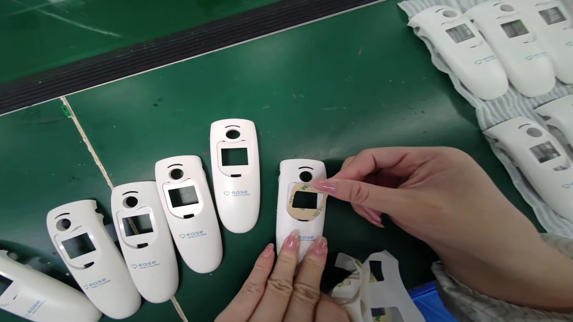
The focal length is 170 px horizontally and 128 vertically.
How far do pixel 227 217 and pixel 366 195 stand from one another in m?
0.11

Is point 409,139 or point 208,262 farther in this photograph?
point 409,139

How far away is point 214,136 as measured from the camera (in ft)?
0.46

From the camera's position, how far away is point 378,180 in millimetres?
160

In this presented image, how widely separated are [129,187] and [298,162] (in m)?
0.15

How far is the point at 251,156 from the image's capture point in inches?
5.73

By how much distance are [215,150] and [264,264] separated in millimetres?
125

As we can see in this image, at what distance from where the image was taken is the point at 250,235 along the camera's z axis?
14.7 centimetres

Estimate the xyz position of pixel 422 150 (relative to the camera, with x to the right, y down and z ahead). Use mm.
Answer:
(84, -8, 132)

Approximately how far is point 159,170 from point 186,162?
2.5cm

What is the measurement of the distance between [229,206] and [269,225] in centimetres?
4.8

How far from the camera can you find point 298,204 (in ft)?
0.54

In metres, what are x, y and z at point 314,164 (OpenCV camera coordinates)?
(0.024, 0.005, 0.162)

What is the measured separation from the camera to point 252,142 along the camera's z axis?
148 mm

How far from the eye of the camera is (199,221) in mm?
124

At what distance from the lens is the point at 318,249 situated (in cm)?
13.7

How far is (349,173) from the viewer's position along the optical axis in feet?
0.45

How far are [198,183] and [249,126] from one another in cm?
8.2

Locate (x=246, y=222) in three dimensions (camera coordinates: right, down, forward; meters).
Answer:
(-0.035, 0.072, 0.139)
